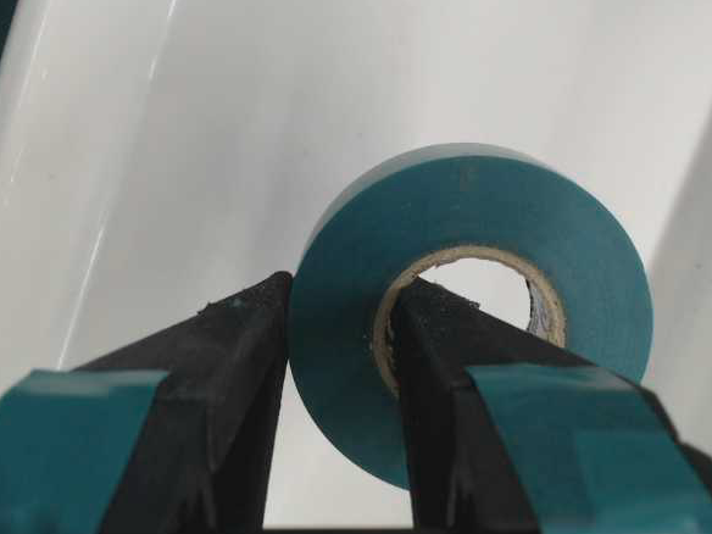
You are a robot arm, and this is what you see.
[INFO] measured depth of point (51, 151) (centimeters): 20.5
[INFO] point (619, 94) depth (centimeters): 22.9
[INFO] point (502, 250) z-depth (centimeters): 12.3
